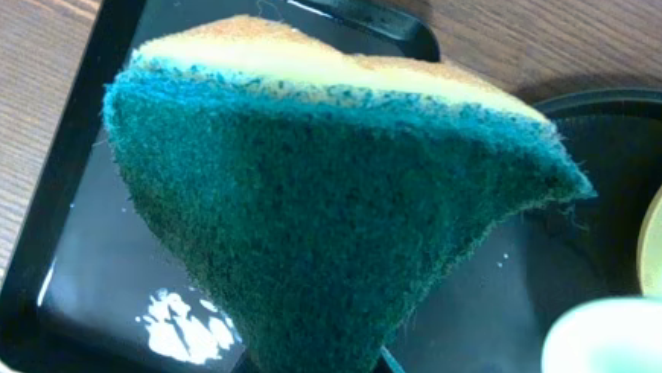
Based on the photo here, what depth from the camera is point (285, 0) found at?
30.7cm

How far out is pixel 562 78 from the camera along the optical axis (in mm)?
333

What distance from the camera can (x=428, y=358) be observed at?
13.31 inches

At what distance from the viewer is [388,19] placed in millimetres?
288

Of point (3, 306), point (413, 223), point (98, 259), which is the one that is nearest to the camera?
point (413, 223)

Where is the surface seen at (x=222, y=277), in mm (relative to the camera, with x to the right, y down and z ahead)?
(-13, 11, 60)

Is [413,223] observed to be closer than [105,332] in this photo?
Yes

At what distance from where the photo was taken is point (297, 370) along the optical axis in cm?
6.3

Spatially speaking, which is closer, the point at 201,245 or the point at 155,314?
the point at 201,245

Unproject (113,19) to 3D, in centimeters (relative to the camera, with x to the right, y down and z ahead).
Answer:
(-12.5, -9.6, 27.6)

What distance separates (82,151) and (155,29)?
88 mm

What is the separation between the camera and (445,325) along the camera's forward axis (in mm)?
337

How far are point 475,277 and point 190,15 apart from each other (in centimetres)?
25.1

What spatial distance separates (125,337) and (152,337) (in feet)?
0.058

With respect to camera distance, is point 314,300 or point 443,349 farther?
point 443,349

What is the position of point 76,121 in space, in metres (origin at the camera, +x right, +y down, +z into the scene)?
(-0.147, -0.038, 0.278)

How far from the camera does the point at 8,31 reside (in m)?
0.294

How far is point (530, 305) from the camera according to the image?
0.341m

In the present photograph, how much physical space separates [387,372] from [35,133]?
1.007 feet

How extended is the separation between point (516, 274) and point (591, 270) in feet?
0.172

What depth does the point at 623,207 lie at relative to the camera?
1.118 ft

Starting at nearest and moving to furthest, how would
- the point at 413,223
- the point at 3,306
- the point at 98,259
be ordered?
the point at 413,223 → the point at 3,306 → the point at 98,259

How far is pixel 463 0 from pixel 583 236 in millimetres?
177
